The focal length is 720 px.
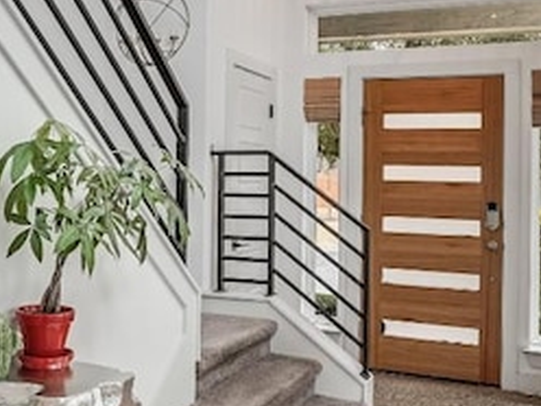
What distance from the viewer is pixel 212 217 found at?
4411mm

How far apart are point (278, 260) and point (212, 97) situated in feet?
4.82

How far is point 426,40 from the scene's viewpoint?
540 centimetres

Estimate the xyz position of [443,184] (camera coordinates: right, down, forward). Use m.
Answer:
(1.20, -0.13, 5.30)

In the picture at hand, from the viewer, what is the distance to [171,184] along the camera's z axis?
4.04 m

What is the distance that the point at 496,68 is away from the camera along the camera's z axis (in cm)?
518

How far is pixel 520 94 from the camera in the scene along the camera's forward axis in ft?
16.9

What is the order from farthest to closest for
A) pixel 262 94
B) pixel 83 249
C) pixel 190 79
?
1. pixel 262 94
2. pixel 190 79
3. pixel 83 249

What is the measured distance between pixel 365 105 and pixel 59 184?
379 cm

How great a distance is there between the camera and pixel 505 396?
16.3ft

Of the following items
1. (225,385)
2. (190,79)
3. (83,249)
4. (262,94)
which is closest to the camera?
(83,249)

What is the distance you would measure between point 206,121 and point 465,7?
7.22ft

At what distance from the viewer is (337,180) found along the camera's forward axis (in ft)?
18.3

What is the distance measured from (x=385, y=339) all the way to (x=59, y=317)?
12.5 ft

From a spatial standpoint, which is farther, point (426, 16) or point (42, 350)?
point (426, 16)

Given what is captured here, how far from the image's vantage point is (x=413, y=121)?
212 inches

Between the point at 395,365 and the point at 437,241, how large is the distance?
0.95 metres

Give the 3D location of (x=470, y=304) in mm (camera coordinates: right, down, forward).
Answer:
(1361, 705, 5227)

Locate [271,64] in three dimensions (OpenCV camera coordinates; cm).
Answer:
(-1, -102, 532)

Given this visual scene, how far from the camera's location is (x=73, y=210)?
6.64 feet

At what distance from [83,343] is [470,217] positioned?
11.5ft

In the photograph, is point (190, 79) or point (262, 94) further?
point (262, 94)

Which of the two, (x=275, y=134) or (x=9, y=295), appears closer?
(x=9, y=295)
